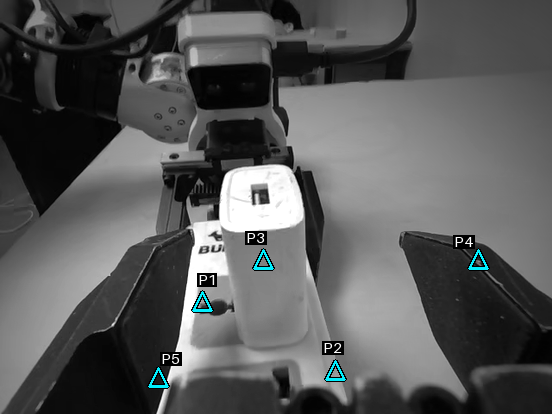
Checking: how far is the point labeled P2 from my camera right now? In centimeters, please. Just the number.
11.1
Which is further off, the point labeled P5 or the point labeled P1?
point labeled P1
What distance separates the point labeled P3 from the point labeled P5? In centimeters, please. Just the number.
4.4
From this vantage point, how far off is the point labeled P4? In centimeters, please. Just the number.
7.2
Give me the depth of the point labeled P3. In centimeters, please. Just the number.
10.3
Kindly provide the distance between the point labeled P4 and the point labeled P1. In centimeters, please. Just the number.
9.4
